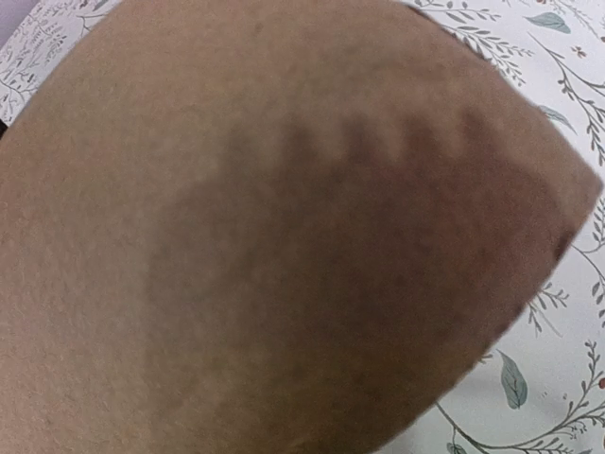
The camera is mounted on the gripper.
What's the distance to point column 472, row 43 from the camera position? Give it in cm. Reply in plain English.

Close to 13.8 centimetres.

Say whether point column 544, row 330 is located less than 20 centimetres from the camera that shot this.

Yes.

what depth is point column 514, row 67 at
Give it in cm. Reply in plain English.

13.0 centimetres, roughly.

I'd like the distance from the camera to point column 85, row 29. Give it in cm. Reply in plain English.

I'd say 22.4 centimetres.

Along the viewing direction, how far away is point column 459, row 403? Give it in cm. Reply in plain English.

Approximately 10.3 centimetres.

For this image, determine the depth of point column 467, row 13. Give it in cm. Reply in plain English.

Its depth is about 14.3 centimetres.

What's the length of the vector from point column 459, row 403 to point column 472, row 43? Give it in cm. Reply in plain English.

Straight line: 17.3 centimetres.

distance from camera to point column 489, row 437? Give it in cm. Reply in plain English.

It's about 9.6 centimetres away.

